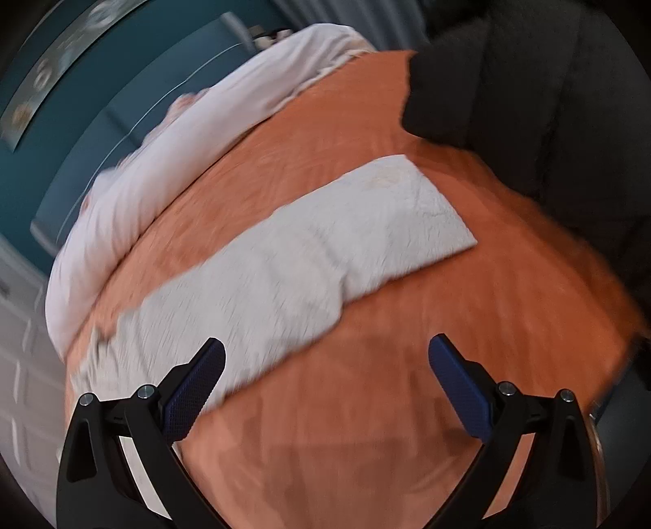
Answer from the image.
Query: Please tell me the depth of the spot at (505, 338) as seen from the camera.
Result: I'd say 12.3cm.
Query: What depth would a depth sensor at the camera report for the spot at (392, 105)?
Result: I'd say 33.3cm.
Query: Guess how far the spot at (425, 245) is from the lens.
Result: About 17.2cm.
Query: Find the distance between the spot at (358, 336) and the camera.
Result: I'd estimate 17.2cm.
